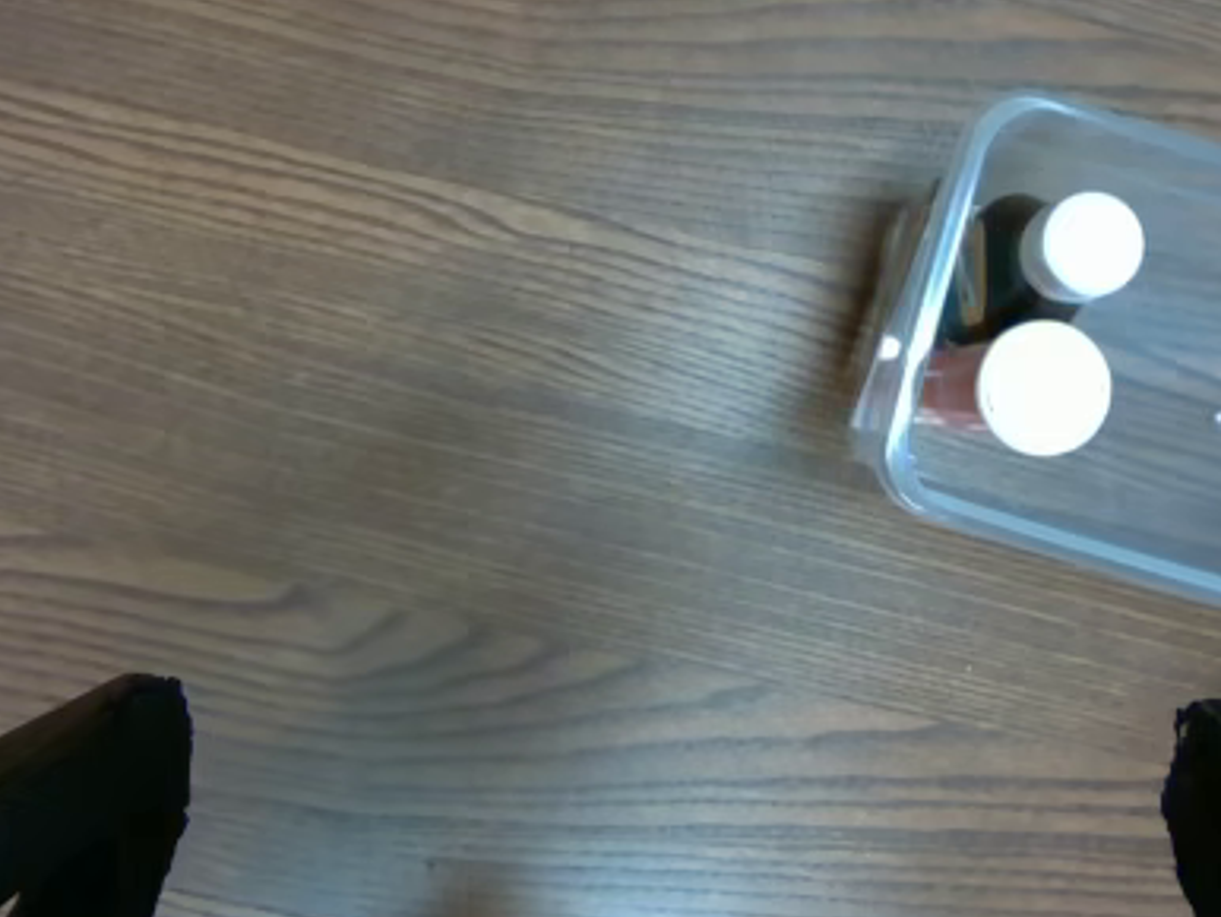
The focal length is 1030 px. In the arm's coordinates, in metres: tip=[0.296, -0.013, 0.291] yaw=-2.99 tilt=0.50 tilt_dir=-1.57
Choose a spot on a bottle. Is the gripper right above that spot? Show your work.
Bottle: at (1045, 254)
Where the gripper would land: (607, 492)
Error right in the image ~ 0.121 m
Error up in the image ~ 0.077 m
Image right, in the arm's axes = (cos(yaw), sin(yaw)) = (cos(-2.99), sin(-2.99)) = (-0.989, -0.151)
Image up, in the arm's axes = (-sin(yaw), cos(yaw)) = (0.151, -0.989)
Move = error right * image right + error up * image up = 0.121 * (-0.989, -0.151) + 0.077 * (0.151, -0.989) = (-0.108, -0.094) m
New position = tip + move = (0.296, -0.013) + (-0.108, -0.094) = (0.188, -0.107) m
Distance to move = sqrt((-0.108)**2 + (-0.094)**2) = 0.143 m
Lined up (within 0.02 m)? 0.143 >= 0.02, so no
